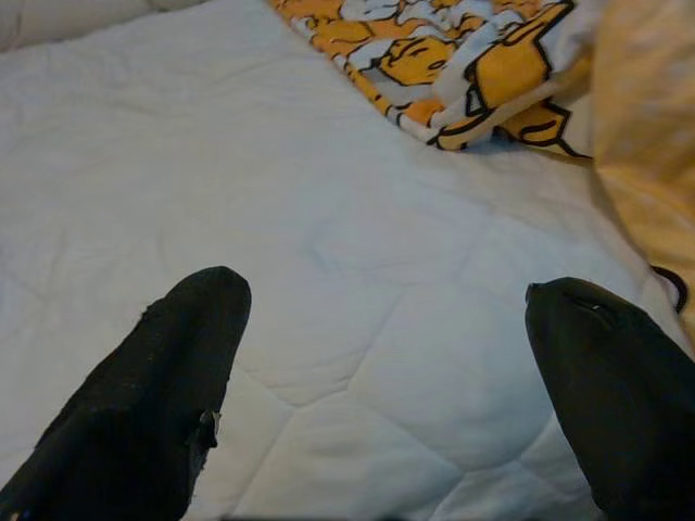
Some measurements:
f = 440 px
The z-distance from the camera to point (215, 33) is 83.1 cm.
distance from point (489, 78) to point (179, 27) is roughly 76.7 cm
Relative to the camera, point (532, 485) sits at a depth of 29.4 cm.
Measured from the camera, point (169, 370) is 6.5 cm away.
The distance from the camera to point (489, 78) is 36.8 cm.
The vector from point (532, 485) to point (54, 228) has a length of 47.6 cm.
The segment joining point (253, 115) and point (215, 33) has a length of 39.9 cm.
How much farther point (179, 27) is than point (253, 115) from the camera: 33.9 cm.
